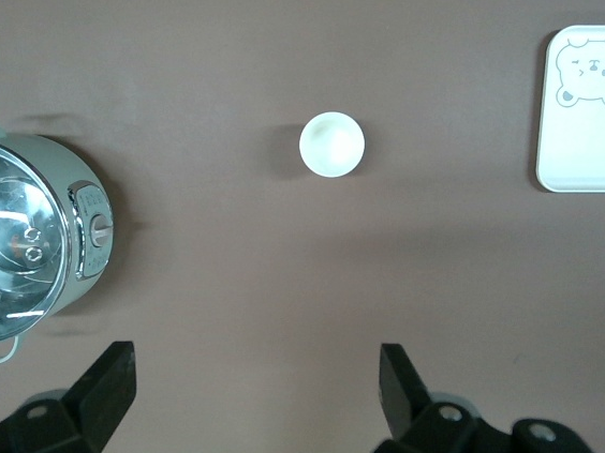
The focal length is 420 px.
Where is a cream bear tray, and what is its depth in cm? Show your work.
Pixel: (584, 130)
Edge pixels: (576, 26), (576, 193)
Apparent size = 193 - 26 = 167 px
Actual size: about 22.3 cm
Depth = focal length * actual size / apparent size = 420 * 22.3 / 167 = 56.1 cm
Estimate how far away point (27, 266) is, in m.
0.540
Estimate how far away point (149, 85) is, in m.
0.568
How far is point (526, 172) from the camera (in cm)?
58.0
